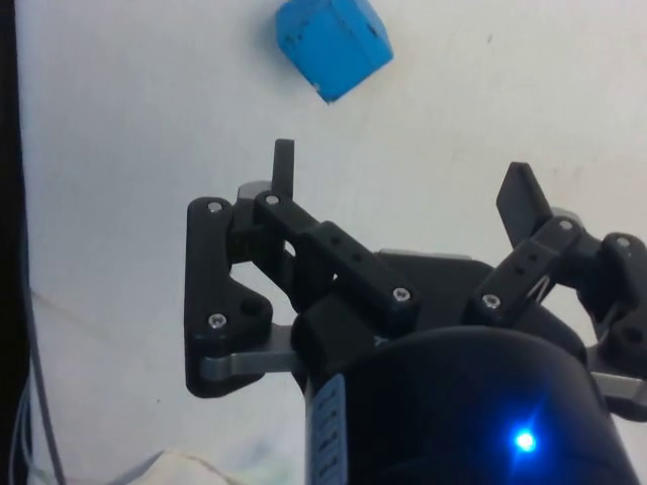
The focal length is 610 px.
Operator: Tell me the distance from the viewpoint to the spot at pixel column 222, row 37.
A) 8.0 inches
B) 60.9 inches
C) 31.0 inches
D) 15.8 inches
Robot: D) 15.8 inches
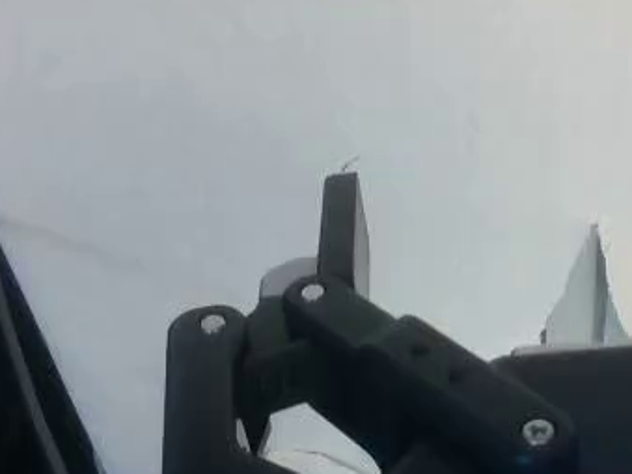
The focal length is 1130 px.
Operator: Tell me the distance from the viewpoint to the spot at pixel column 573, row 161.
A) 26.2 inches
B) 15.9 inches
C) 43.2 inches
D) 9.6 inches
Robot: A) 26.2 inches
